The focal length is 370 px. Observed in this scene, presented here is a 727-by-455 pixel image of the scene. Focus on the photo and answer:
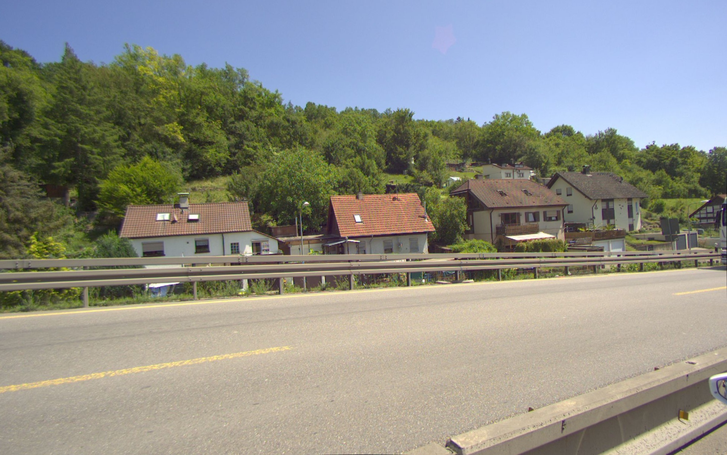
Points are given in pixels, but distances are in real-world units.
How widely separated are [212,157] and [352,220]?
35.3 m

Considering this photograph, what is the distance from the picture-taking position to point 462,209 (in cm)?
4324

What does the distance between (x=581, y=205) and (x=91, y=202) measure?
70.2 meters

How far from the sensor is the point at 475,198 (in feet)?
150

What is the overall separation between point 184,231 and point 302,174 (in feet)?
52.8

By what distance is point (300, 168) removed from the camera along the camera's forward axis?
45359 mm

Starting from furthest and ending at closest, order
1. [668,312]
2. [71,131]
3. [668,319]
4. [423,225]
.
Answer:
1. [71,131]
2. [423,225]
3. [668,312]
4. [668,319]

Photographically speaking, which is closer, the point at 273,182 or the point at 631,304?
the point at 631,304

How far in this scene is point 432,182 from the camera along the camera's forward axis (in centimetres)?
6669

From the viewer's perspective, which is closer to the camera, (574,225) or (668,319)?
(668,319)

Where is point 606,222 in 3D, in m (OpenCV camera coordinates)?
(32.44, -1.08, 50.38)

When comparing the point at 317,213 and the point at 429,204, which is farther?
the point at 317,213

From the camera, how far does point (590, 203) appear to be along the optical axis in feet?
196

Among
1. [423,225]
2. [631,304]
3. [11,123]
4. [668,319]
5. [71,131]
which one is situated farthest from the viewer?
[11,123]

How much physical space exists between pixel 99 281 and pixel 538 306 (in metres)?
8.80

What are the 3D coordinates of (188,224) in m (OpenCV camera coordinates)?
(-16.58, -0.54, 34.73)

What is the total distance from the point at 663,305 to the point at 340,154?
62587mm

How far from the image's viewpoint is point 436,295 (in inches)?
341

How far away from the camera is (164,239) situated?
33.6 meters

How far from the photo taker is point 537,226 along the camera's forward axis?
4643 cm

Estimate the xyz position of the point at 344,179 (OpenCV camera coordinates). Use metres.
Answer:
(-2.90, -6.57, 49.92)

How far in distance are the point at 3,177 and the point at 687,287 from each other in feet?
116

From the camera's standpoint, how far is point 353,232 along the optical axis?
38.4m
